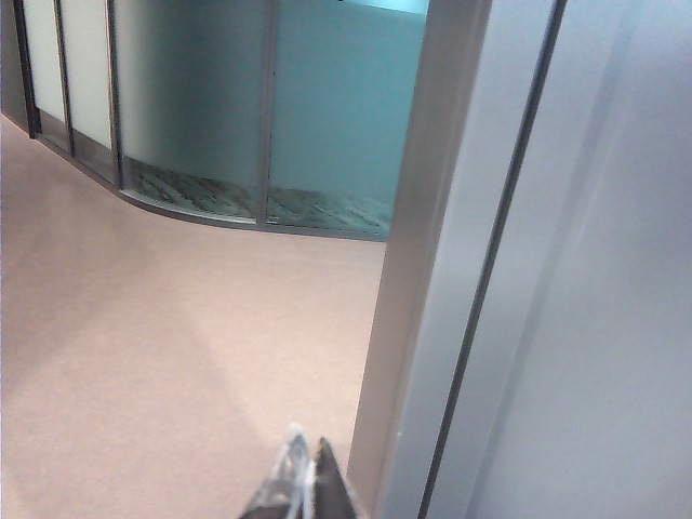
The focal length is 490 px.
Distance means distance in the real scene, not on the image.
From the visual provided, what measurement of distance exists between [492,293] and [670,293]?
10.0cm

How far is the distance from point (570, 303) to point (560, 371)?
0.04 m

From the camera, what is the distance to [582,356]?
258 millimetres

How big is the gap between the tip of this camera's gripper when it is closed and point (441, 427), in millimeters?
181

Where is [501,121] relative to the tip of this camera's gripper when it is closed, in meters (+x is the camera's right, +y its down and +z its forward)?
(0.066, -0.092, 0.097)

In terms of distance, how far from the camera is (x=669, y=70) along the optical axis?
202 millimetres

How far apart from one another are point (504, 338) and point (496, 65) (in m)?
0.12

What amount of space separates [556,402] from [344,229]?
1552 millimetres

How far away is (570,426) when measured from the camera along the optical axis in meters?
0.28

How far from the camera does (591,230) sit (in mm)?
227

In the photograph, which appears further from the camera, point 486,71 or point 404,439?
point 404,439

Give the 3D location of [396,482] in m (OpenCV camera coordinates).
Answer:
(0.022, 0.122, 0.270)

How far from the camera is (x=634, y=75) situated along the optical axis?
0.20 m

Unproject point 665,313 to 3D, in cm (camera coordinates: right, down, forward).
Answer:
(16.0, 2.7, 25.4)

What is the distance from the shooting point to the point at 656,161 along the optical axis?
219mm

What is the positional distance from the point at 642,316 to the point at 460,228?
0.391 feet

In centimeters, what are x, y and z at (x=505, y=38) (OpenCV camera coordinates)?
(5.5, -8.1, 17.9)

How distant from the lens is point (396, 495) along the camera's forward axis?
0.898 feet

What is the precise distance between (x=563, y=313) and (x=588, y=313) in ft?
0.04

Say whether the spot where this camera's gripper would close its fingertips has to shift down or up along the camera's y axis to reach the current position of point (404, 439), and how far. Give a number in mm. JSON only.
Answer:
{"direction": "down", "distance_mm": 55}

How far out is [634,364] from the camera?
0.27 metres

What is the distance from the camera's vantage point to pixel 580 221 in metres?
0.22

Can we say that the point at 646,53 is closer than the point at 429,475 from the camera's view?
Yes

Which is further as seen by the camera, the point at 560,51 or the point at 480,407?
the point at 480,407
